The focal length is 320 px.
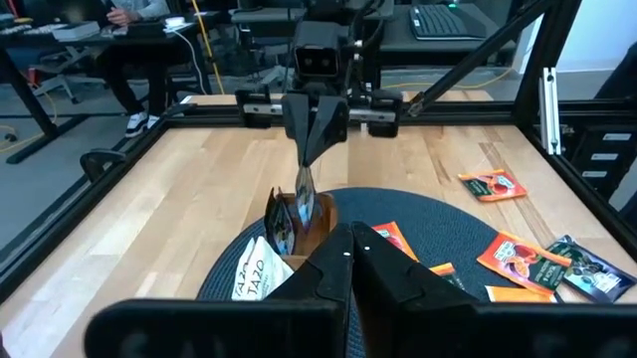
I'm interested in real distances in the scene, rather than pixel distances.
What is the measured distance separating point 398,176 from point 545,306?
48.1cm

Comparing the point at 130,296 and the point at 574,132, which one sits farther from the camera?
the point at 574,132

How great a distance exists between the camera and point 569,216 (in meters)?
0.42

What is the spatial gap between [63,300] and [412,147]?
1.749 feet

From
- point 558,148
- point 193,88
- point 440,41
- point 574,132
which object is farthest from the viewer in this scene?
point 193,88

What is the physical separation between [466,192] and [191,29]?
1.83 metres

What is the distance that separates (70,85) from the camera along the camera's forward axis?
3.08 metres

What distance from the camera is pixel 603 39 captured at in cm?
242.8

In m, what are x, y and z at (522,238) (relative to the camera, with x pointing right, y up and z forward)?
(0.247, -0.069, 0.394)

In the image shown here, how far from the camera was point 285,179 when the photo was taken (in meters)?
0.52

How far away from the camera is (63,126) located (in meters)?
2.49

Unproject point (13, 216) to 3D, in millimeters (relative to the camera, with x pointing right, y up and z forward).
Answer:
(-1622, -181, 1681)

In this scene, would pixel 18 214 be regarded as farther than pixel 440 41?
Yes

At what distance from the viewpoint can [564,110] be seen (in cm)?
61.2

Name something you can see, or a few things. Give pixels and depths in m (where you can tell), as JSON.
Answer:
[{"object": "wooden tray", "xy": [310, 221]}, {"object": "round mat", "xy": [449, 239], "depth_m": 0.394}, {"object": "dark sachet", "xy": [303, 189]}]

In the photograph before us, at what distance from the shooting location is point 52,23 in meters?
1.80

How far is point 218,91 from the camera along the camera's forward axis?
81.41 inches

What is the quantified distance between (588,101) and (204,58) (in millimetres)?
1884
